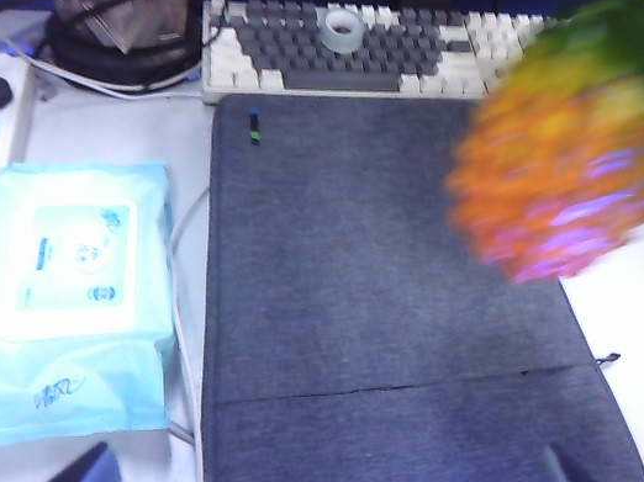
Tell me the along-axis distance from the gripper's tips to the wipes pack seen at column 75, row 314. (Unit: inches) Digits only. 8.0
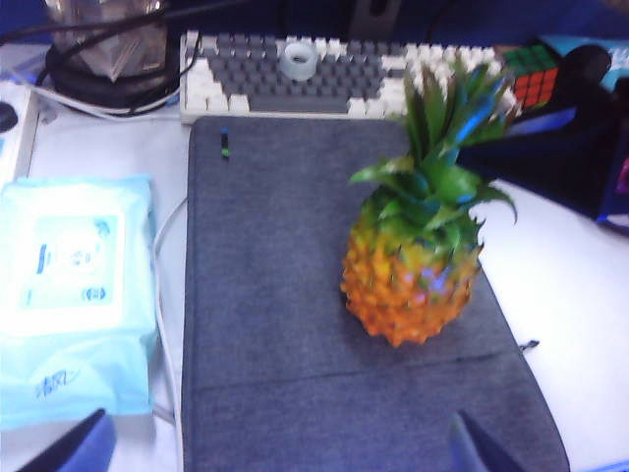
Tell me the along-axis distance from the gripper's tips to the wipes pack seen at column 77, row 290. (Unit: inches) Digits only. 7.6
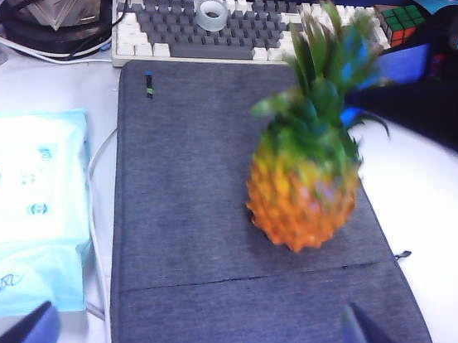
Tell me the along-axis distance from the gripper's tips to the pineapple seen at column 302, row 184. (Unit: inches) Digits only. 7.6
